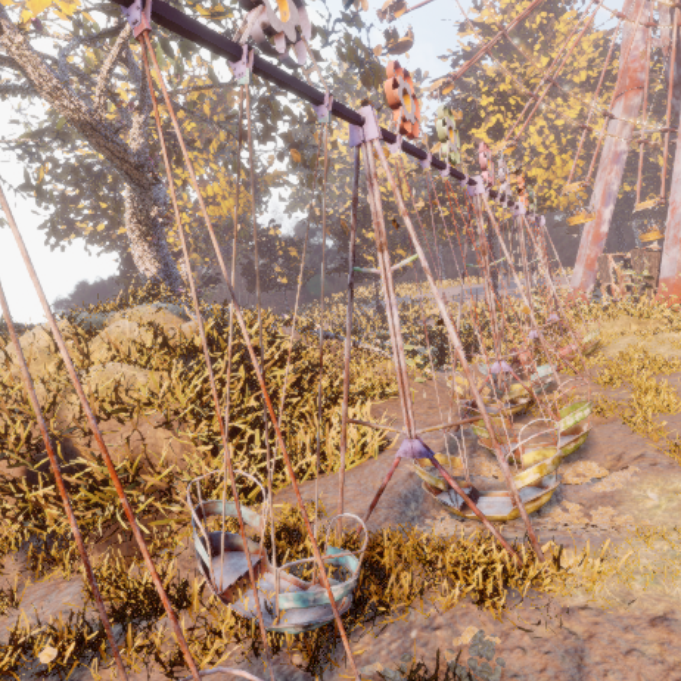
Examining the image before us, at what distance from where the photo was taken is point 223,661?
5361 millimetres

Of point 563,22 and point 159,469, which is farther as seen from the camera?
point 563,22

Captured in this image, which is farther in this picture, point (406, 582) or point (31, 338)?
point (31, 338)

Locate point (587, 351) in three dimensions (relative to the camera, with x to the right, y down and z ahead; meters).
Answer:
(9.98, 0.46, 19.77)

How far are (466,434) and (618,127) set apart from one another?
33.8 meters

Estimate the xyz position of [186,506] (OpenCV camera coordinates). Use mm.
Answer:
(-3039, 3255, 9043)

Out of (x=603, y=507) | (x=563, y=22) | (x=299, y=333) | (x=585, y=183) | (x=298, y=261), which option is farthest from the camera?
(x=563, y=22)

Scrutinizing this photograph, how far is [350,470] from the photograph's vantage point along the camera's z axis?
10.8 meters

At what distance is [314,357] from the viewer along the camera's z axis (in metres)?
16.1

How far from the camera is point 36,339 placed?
13496mm

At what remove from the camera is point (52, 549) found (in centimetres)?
859

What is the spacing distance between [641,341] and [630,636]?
62.2 ft

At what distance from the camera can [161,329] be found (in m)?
13.0

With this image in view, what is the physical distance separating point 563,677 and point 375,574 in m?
2.49

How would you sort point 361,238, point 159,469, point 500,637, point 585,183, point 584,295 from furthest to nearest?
1. point 361,238
2. point 584,295
3. point 585,183
4. point 159,469
5. point 500,637

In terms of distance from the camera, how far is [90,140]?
15.0m

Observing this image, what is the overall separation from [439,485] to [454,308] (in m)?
40.9

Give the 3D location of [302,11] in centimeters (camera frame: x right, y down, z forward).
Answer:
(-42, -359, 518)

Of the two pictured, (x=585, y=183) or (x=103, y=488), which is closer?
(x=103, y=488)

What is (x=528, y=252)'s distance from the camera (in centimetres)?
6950

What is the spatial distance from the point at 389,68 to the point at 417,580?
7512 mm

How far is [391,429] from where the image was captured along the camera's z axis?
6717 millimetres

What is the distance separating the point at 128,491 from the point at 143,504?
1.34ft
